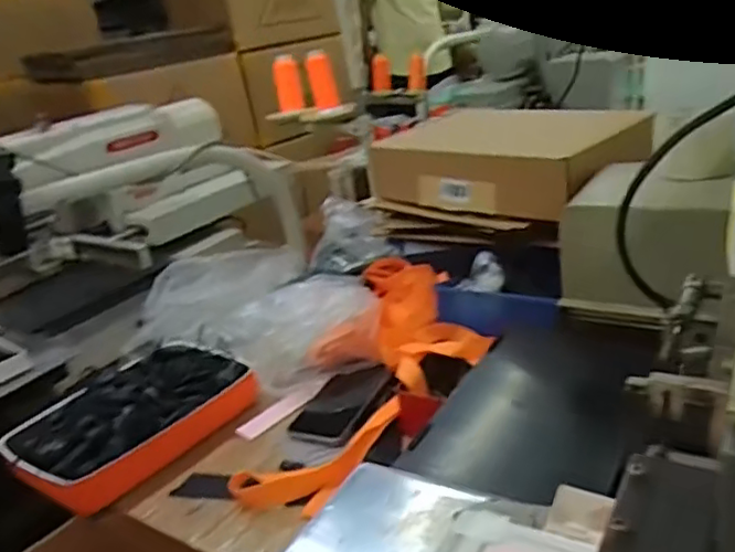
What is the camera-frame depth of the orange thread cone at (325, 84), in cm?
131.9
